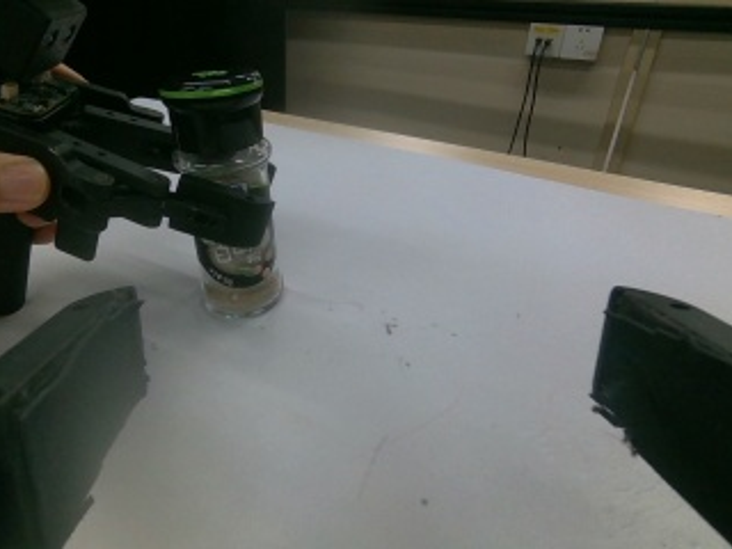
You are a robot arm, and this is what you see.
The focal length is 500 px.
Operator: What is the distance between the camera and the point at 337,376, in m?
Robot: 0.21 metres
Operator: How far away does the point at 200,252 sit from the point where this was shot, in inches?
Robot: 9 inches
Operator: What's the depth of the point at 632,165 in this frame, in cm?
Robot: 137 centimetres
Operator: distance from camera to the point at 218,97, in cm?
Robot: 18 centimetres
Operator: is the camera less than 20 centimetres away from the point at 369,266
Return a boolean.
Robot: false
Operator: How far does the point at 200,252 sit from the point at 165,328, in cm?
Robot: 4 centimetres
